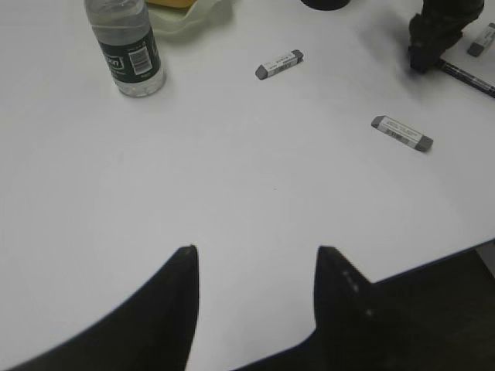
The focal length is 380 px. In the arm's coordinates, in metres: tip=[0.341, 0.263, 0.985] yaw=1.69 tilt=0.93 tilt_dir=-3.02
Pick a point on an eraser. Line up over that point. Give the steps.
Eraser: at (392, 127)
Going straight down, the gripper lands at: (251, 358)
Gap right in the picture ≈ 0.154 m
Gap up in the picture ≈ 0.226 m
Picture right, in the arm's axes = (cos(yaw), sin(yaw)) = (cos(1.69), sin(1.69)) = (-0.119, 0.993)
Picture up, in the arm's axes = (-sin(yaw), cos(yaw)) = (-0.993, -0.119)
Move = gap right × picture right + gap up × picture up = 0.154 × (-0.119, 0.993) + 0.226 × (-0.993, -0.119) = (-0.243, 0.126) m
Target = tip + move = (0.341, 0.263) + (-0.243, 0.126) = (0.098, 0.389) m
Length of the move = √((-0.243)² + 0.126²) = 0.274 m
Lined up to begin with (within 0.02 m)? 0.274 ≥ 0.02, so no
